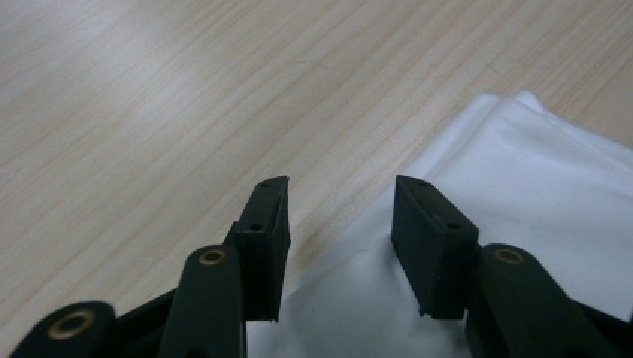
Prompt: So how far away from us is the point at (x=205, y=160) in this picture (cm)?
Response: 14.4cm

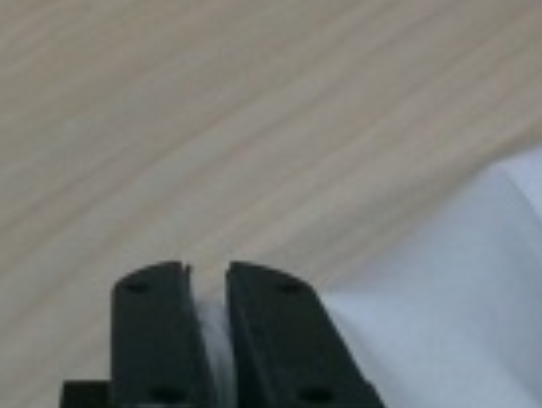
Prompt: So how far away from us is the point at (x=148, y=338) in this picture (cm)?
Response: 8.7cm

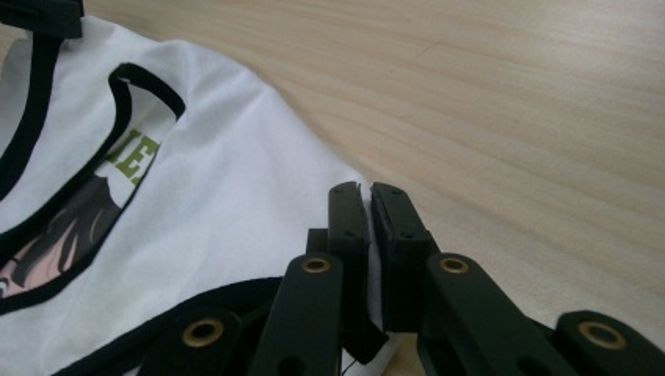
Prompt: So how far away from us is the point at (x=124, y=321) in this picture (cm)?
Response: 12.5cm

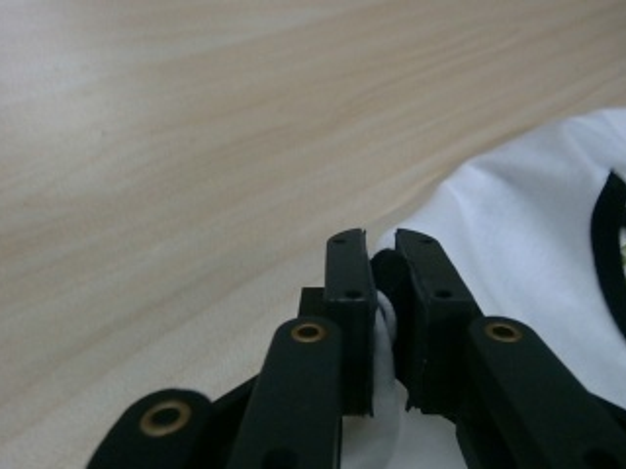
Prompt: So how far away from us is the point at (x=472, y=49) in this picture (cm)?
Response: 22.5cm

